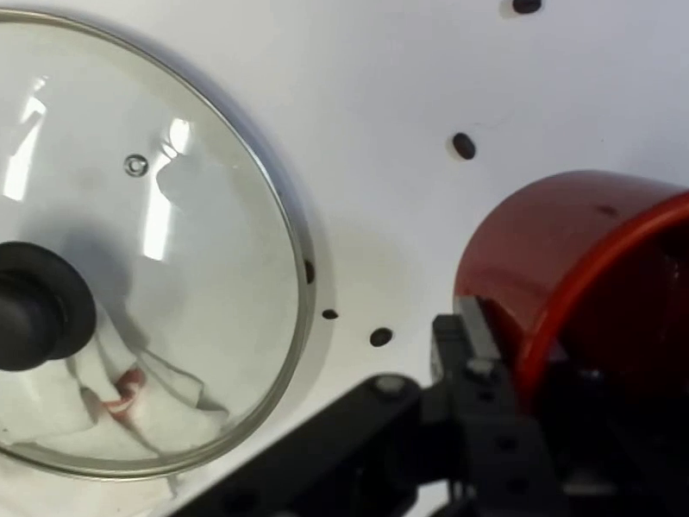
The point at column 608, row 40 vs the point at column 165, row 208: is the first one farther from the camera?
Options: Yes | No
No
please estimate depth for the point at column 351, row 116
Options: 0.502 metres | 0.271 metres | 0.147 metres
0.271 metres
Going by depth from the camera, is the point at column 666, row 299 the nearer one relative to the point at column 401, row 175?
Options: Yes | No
Yes
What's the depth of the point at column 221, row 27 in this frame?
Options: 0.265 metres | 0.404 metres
0.265 metres
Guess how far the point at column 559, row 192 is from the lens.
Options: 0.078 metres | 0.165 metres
0.165 metres
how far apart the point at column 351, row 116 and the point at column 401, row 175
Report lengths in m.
0.034 metres
